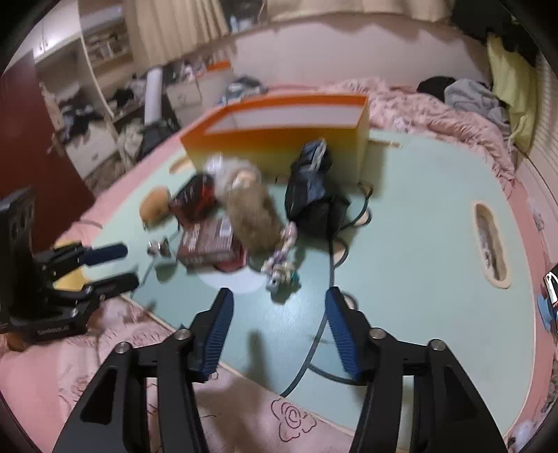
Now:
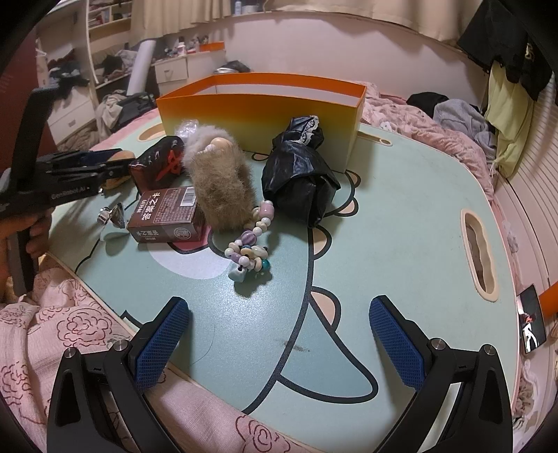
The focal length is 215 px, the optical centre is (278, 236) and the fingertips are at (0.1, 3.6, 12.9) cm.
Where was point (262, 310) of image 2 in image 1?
[294, 313]
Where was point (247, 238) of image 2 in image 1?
[277, 257]
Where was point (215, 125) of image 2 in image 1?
[238, 157]
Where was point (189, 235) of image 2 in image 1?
[230, 258]
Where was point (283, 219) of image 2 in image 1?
[306, 236]
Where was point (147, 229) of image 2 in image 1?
[194, 256]
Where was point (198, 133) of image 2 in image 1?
[224, 167]
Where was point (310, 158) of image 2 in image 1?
[321, 182]
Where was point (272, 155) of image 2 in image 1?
[291, 182]
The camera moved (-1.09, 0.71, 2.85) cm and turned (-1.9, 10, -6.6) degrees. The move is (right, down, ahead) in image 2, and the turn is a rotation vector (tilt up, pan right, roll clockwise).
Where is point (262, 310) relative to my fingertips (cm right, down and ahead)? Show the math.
In image 1: (294, 313)
Lens distortion: small
Without the rotation = (294, 313) rotated by (1.9, -10, 6.6) degrees = (248, 305)
Shift in x = 248 − 262 = -14 px
Pixels from centre = 248 − 278 = -30 px
Depth = (focal length × move right − pixels from centre × move ahead) / shift = (215 × (-1.09) − (-30) × 2.85) / (-14) = (-234.35 − (-85.5)) / (-14) = -148.85 / (-14) = 10.6 cm
Right of the camera ≈ -0.8 cm
Down from the camera ≈ 3.8 cm
From the fingertips = (right, down, depth) − fingertips = (-0.8, 3.8, 10.6) − (0.1, 3.6, 12.9) = (-0.9, 0.2, -2.3) cm
Between the fingers? yes
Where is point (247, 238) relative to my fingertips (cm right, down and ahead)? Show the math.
In image 1: (277, 257)
Lens distortion: small
Without the rotation = (277, 257) rotated by (1.9, -10, 6.6) degrees = (237, 248)
Shift in x = 237 − 247 = -10 px
Pixels from centre = 237 − 278 = -41 px
Depth = (focal length × move right − pixels from centre × move ahead) / shift = (215 × (-1.09) − (-41) × 2.85) / (-10) = (-234.35 − (-116.85)) / (-10) = -117.5 / (-10) = 11.8 cm
Right of the camera = (x − centre x) × depth / focal length = (247 − 278) × 11.8 / 215 = -1.7 cm
Down from the camera = (y − centre y) × depth / focal length = (238 − 236) × 11.8 / 215 = 0.1 cm
From the fingertips = (right, down, depth) − fingertips = (-1.7, 0.1, 11.8) − (0.1, 3.6, 12.9) = (-1.8, -3.5, -1.1) cm
Between the fingers? no
